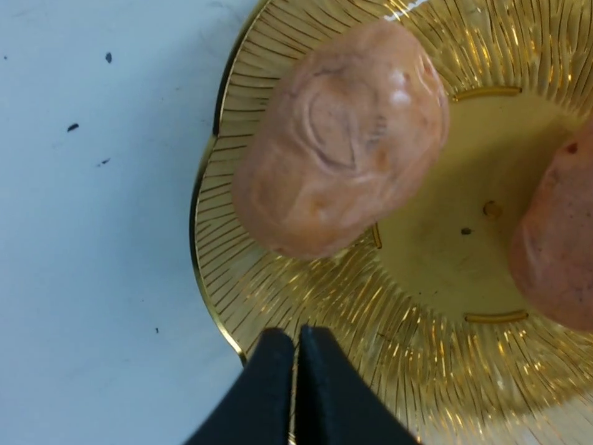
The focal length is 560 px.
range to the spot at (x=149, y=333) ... 27.3 cm.
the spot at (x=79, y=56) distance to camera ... 25.2 cm.
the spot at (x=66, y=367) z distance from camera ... 28.0 cm.
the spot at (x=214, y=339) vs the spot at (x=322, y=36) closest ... The spot at (x=322, y=36).
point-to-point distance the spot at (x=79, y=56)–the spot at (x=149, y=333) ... 13.3 cm.
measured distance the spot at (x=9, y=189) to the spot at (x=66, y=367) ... 9.2 cm.
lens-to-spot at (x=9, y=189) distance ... 26.6 cm.
